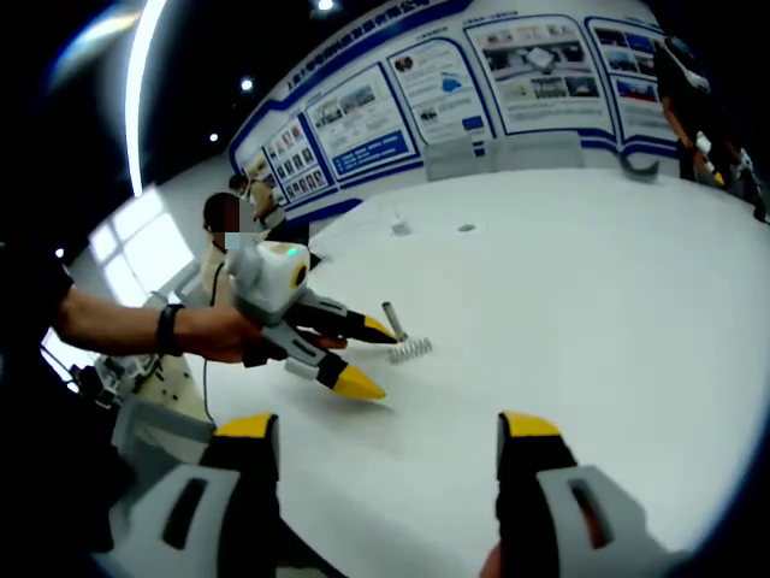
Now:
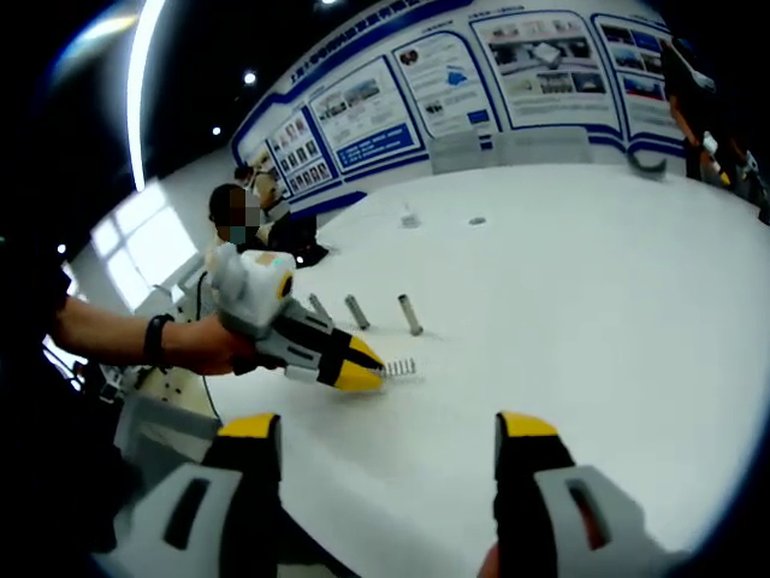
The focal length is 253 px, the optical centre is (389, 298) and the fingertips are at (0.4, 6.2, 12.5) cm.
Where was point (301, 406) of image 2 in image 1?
[298, 408]
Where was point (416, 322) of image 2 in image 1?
[400, 328]
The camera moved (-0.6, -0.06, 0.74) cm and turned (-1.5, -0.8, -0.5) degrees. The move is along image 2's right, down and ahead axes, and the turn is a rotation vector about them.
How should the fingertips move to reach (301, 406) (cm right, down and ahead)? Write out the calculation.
In image 1: (298, 408)
Lens distortion: too large to triangulate
Depth ~ 28.3 cm
Right of the camera ~ -11.0 cm
Down from the camera ~ 13.5 cm
From the fingertips = (right, down, depth) - fingertips = (-11.0, 13.5, 28.3) - (0.4, 6.2, 12.5) = (-11.4, 7.3, 15.8) cm
Would the fingertips close on that exact spot? no
